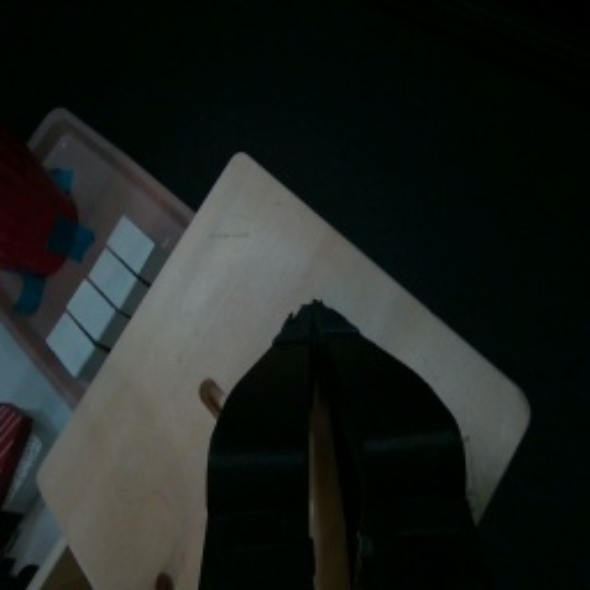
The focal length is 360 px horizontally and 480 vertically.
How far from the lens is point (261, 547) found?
0.218 ft

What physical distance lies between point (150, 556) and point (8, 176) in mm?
239

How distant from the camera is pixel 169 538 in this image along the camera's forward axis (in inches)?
5.04

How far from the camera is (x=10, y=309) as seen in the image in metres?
0.292

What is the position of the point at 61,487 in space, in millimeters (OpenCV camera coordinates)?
(-93, 57, 141)

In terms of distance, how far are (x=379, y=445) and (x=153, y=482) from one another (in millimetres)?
97

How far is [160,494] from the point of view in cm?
13.2

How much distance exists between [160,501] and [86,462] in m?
0.035

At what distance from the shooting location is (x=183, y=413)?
135 millimetres

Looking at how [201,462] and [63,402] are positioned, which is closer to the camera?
[201,462]

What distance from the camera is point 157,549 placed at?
0.421ft

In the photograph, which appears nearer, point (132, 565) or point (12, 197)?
point (132, 565)

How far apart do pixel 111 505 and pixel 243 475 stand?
3.70 inches

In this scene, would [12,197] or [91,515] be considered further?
[12,197]

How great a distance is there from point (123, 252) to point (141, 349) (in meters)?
0.126

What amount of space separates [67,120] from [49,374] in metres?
0.172

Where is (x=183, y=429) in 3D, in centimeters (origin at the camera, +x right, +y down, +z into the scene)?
(-4.2, 3.8, 13.4)

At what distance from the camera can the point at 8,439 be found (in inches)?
9.93

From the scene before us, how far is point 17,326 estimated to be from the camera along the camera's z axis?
0.952 feet

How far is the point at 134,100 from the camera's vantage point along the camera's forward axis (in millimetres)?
319

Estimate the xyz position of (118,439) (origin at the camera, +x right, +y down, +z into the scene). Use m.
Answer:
(-0.069, 0.042, 0.139)
